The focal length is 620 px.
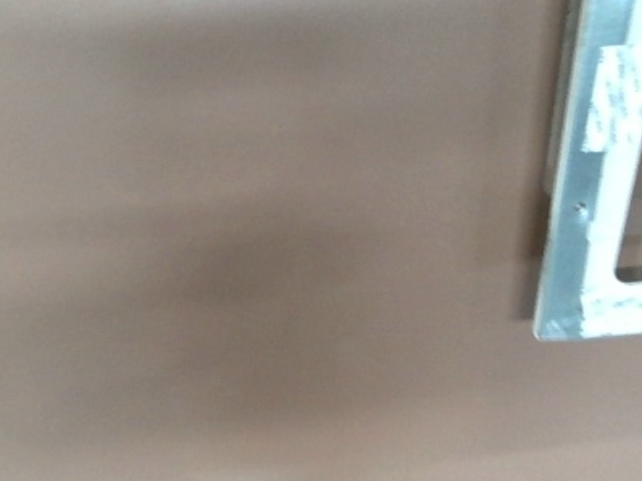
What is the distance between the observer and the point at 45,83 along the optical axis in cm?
31.1

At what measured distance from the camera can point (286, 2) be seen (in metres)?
0.312

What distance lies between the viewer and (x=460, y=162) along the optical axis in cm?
35.9

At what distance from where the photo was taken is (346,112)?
1.109 feet

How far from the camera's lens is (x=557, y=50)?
341mm

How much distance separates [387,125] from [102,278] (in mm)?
184

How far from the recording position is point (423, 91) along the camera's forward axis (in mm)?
340

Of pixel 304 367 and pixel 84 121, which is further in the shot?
pixel 304 367

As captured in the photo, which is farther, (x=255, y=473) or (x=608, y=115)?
(x=255, y=473)

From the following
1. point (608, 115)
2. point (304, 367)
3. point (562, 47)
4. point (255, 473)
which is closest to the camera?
point (608, 115)

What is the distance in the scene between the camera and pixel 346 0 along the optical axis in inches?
12.41

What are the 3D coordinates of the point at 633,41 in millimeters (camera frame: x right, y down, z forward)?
(145, -92, 304)

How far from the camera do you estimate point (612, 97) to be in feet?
1.029

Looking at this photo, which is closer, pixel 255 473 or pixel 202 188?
pixel 202 188

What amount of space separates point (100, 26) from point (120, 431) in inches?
10.05

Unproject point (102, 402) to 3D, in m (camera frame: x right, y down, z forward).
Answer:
(-0.144, 0.106, 0.394)

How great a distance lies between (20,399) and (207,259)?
0.159 m

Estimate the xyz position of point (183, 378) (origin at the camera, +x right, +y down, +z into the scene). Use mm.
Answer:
(-90, 90, 395)

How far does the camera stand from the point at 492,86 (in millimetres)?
344

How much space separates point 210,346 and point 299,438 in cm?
10.0

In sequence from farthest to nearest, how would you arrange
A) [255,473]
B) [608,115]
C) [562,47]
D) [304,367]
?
[255,473] → [304,367] → [562,47] → [608,115]

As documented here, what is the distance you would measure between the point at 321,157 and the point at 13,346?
0.718ft

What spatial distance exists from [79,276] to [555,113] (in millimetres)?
284
